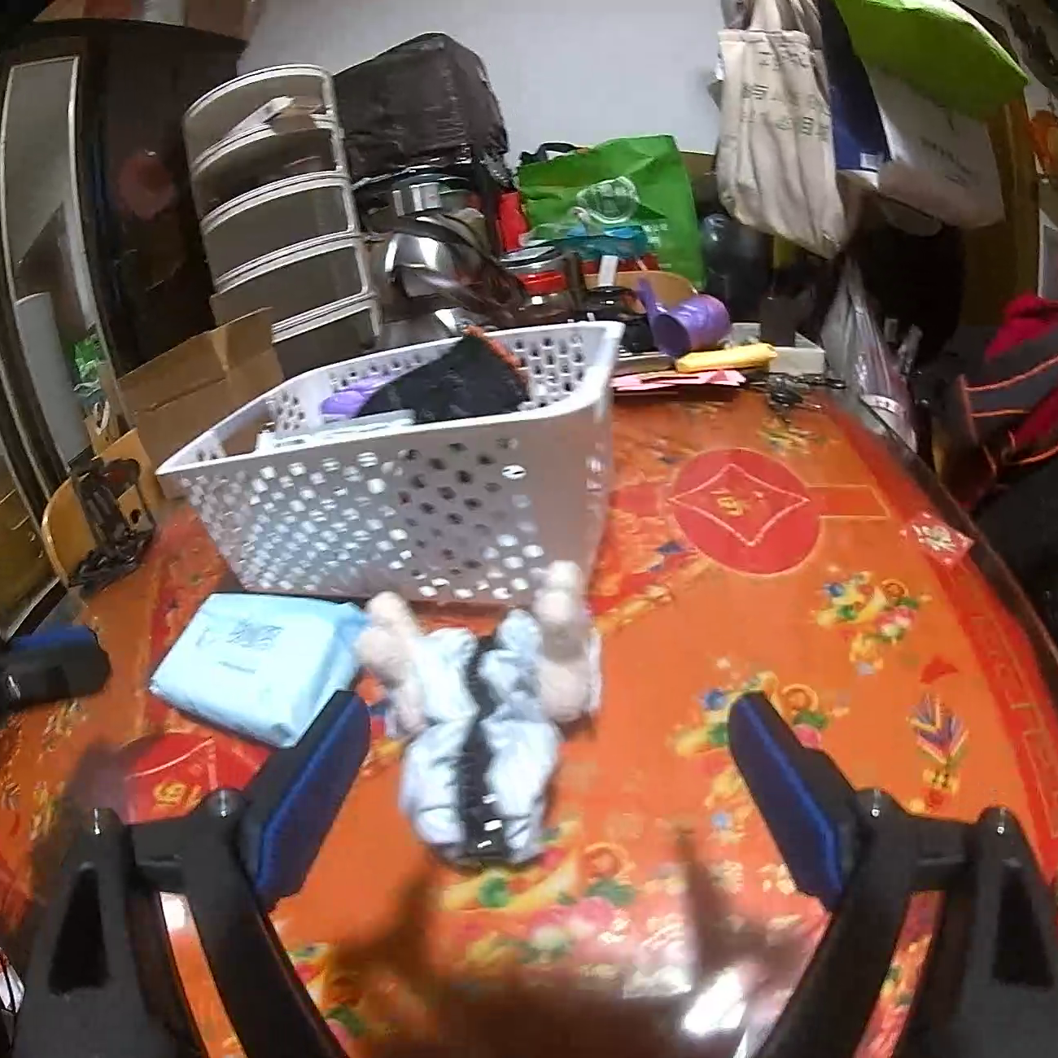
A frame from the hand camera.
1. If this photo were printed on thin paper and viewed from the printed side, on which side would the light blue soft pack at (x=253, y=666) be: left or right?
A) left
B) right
A
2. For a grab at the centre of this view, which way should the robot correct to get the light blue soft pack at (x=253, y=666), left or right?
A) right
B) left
B
